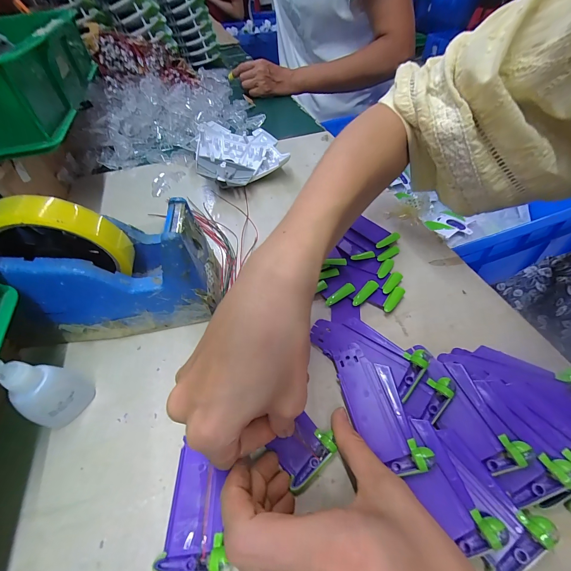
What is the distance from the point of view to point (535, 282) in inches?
13.45

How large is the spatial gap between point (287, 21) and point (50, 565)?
92.8cm

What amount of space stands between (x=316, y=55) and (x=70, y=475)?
0.850 meters

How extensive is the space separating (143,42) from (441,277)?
0.656m

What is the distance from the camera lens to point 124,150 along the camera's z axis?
1.526ft

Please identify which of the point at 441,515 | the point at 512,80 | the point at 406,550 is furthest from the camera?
the point at 512,80

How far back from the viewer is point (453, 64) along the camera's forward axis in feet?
0.667

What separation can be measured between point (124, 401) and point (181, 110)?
1.625ft

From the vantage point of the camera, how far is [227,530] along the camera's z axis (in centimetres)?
12.3

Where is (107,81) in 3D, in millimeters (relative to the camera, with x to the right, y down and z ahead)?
(-316, -363, 505)

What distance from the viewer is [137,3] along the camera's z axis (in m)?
0.589

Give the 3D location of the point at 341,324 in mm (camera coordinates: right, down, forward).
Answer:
(47, 34, 242)

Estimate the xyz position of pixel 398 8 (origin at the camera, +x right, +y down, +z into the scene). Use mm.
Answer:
(198, -487, 499)

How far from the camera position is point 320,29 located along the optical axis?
603 millimetres

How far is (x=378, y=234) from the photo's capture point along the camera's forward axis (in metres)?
0.320

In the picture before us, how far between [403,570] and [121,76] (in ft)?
2.377

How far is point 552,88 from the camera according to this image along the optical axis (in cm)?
17.6

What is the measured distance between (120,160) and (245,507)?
1.657ft

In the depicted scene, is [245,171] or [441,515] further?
[245,171]

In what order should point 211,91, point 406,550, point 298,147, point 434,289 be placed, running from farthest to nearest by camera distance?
point 211,91
point 298,147
point 434,289
point 406,550

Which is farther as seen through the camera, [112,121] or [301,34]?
[301,34]

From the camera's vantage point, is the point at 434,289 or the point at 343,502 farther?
the point at 434,289

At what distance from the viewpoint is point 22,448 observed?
0.203 metres
